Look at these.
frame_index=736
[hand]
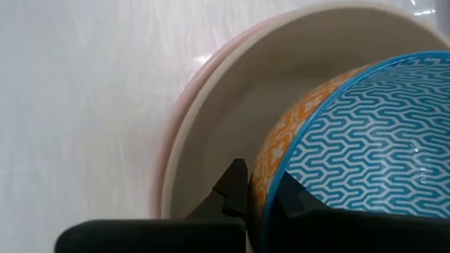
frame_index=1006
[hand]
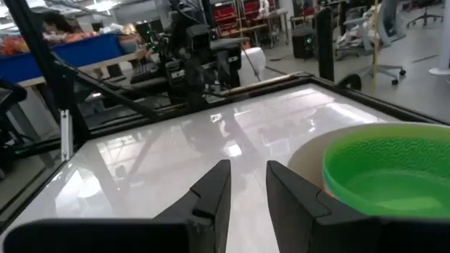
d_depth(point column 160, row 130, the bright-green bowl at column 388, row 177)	48 centimetres.
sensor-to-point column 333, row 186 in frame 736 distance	13 centimetres.
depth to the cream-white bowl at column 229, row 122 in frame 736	20 centimetres.
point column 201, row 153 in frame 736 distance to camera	19 centimetres.
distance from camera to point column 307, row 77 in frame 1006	87 centimetres.
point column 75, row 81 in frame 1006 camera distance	71 centimetres.
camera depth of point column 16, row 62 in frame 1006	227 centimetres.
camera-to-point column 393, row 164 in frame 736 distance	13 centimetres.
